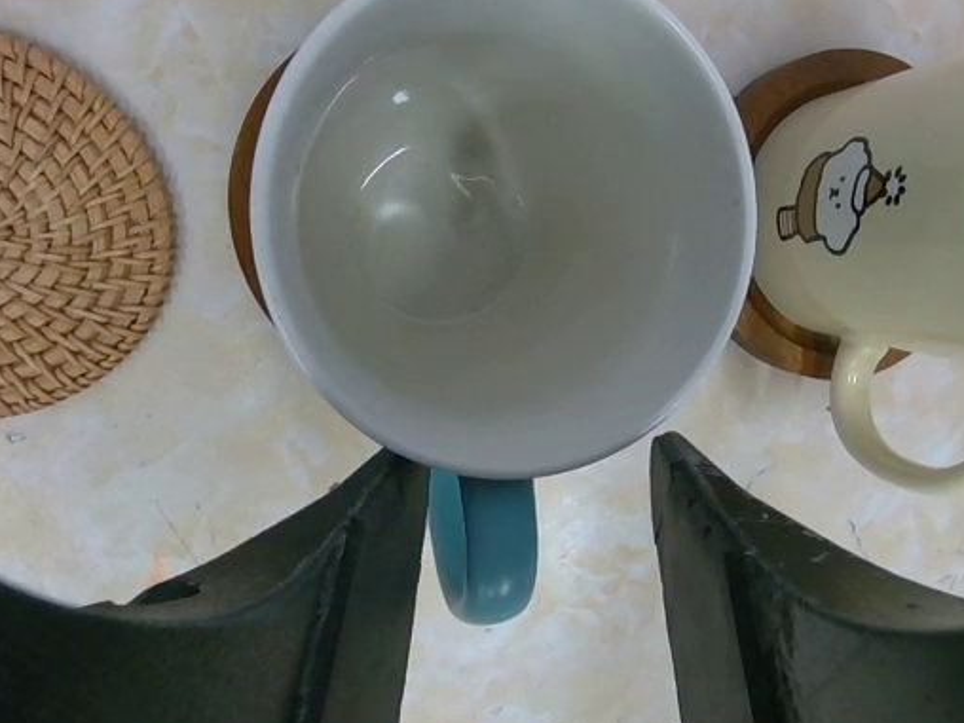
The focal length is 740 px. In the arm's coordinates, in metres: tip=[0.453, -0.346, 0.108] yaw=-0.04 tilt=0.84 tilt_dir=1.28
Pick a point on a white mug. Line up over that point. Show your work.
White mug: pixel (947, 203)
Spot straight below the gripper: (471, 400)
Gap right in the picture ≈ 0.087 m
Gap up in the picture ≈ 0.051 m
Picture right, in the arm's axes = (cos(yaw), sin(yaw)) = (cos(-0.04), sin(-0.04)) = (0.999, -0.040)
Picture up, in the arm's axes = (-sin(yaw), cos(yaw)) = (0.040, 0.999)
Move = gap right · picture right + gap up · picture up = 0.087 · (0.999, -0.040) + 0.051 · (0.040, 0.999) = (0.089, 0.047) m
New position = tip + move = (0.453, -0.346) + (0.089, 0.047) = (0.542, -0.299) m
Distance to move = √(0.089² + 0.047²) = 0.101 m
Lined up already (within 0.02 m)? 0.101 ≥ 0.02, so no
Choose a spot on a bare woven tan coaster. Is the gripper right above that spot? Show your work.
Bare woven tan coaster: pixel (44, 198)
Spot straight below the gripper: (471, 400)
Gap right in the picture ≈ -0.113 m
Gap up in the picture ≈ 0.058 m
Picture right, in the arm's axes = (cos(yaw), sin(yaw)) = (cos(-0.04), sin(-0.04)) = (0.999, -0.040)
Picture up, in the arm's axes = (-sin(yaw), cos(yaw)) = (0.040, 0.999)
Move = gap right · picture right + gap up · picture up = -0.113 · (0.999, -0.040) + 0.058 · (0.040, 0.999) = (-0.111, 0.062) m
New position = tip + move = (0.453, -0.346) + (-0.111, 0.062) = (0.342, -0.284) m
Distance to move = √((-0.111)² + 0.062²) = 0.127 m
Lined up (within 0.02 m)? 0.127 ≥ 0.02, so no
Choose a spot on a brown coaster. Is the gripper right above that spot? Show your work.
Brown coaster: pixel (769, 336)
Spot straight below the gripper: (471, 400)
Gap right in the picture ≈ 0.098 m
Gap up in the picture ≈ 0.019 m
Picture right, in the arm's axes = (cos(yaw), sin(yaw)) = (cos(-0.04), sin(-0.04)) = (0.999, -0.040)
Picture up, in the arm's axes = (-sin(yaw), cos(yaw)) = (0.040, 0.999)
Move = gap right · picture right + gap up · picture up = 0.098 · (0.999, -0.040) + 0.019 · (0.040, 0.999) = (0.099, 0.015) m
New position = tip + move = (0.453, -0.346) + (0.099, 0.015) = (0.552, -0.331) m
Distance to move = √(0.099² + 0.015²) = 0.100 m
Lined up (within 0.02 m)? 0.100 ≥ 0.02, so no
